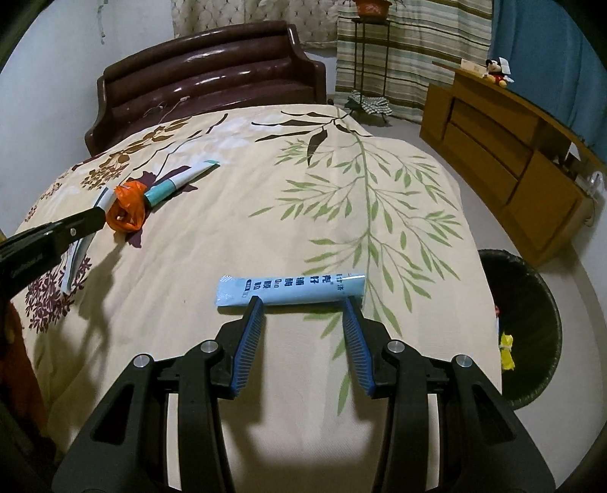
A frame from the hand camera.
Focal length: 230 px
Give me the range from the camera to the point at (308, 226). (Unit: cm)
17.3 cm.
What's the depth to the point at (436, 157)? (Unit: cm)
138.9 cm.
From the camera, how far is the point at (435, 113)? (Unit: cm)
129.9 cm.
